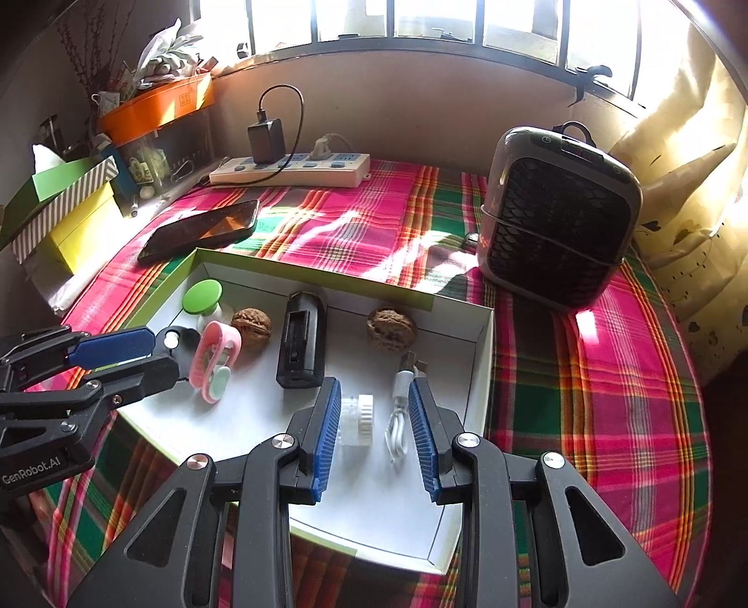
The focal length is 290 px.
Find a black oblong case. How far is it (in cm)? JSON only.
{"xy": [301, 343], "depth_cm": 16.7}
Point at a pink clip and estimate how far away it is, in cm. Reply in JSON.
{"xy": [214, 360], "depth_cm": 15.5}
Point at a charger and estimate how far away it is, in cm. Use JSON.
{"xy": [267, 141], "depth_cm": 34.4}
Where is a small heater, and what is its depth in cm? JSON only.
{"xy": [556, 220], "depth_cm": 15.8}
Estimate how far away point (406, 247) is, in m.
0.26
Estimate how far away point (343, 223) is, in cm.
29.1
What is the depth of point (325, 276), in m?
0.19
